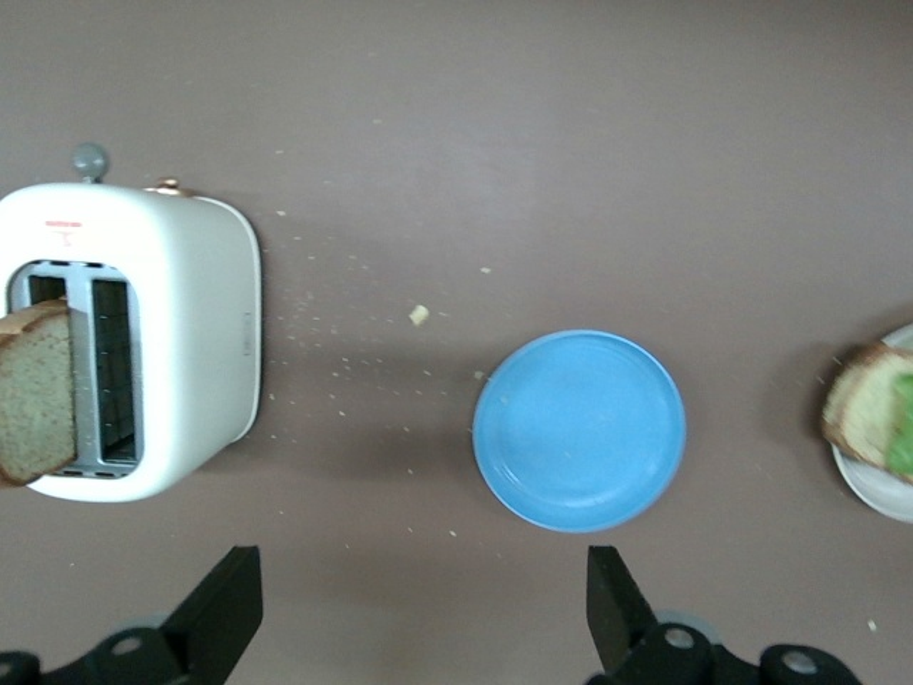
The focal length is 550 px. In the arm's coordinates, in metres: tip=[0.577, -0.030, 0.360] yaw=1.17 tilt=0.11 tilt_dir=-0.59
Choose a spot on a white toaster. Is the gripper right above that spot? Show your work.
White toaster: pixel (153, 267)
Where the gripper would land: (458, 335)
Offset right in the image ≈ -0.196 m
Offset up in the image ≈ 0.078 m
Image right, in the arm's axes = (cos(yaw), sin(yaw)) = (cos(1.17), sin(1.17)) = (0.390, 0.921)
Image up, in the arm's axes = (-sin(yaw), cos(yaw)) = (-0.921, 0.390)
Move = offset right × image right + offset up × image up = -0.196 × (0.390, 0.921) + 0.078 × (-0.921, 0.390) = (-0.148, -0.150) m
Target = tip + move = (0.577, -0.030) + (-0.148, -0.150) = (0.429, -0.180) m
Length of the move = √((-0.148)² + (-0.150)²) = 0.211 m
Lined up (within 0.02 m)? 0.211 ≥ 0.02, so no
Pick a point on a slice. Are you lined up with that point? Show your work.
Slice: pixel (36, 363)
Where the gripper would land: (458, 335)
Offset right in the image ≈ -0.260 m
Offset up in the image ≈ 0.021 m (measured in the arm's xy plane; from this camera angle, the point appears below the landing spot)
Image right, in the arm's axes = (cos(yaw), sin(yaw)) = (cos(1.17), sin(1.17)) = (0.390, 0.921)
Image up, in the arm's axes = (-sin(yaw), cos(yaw)) = (-0.921, 0.390)
Move = offset right × image right + offset up × image up = -0.260 × (0.390, 0.921) + 0.021 × (-0.921, 0.390) = (-0.121, -0.231) m
Target = tip + move = (0.577, -0.030) + (-0.121, -0.231) = (0.456, -0.261) m
Length of the move = √((-0.121)² + (-0.231)²) = 0.261 m
Lined up (within 0.02 m)? 0.261 ≥ 0.02, so no
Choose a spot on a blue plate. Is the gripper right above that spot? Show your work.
Blue plate: pixel (578, 428)
Where the gripper would land: (458, 335)
Offset right in the image ≈ 0.116 m
Offset up in the image ≈ -0.093 m
Image right, in the arm's axes = (cos(yaw), sin(yaw)) = (cos(1.17), sin(1.17)) = (0.390, 0.921)
Image up, in the arm's axes = (-sin(yaw), cos(yaw)) = (-0.921, 0.390)
Move = offset right × image right + offset up × image up = 0.116 × (0.390, 0.921) + (-0.093) × (-0.921, 0.390) = (0.131, 0.071) m
Target = tip + move = (0.577, -0.030) + (0.131, 0.071) = (0.708, 0.041) m
Length of the move = √(0.131² + 0.071²) = 0.149 m
Lined up (within 0.02 m)? 0.149 ≥ 0.02, so no
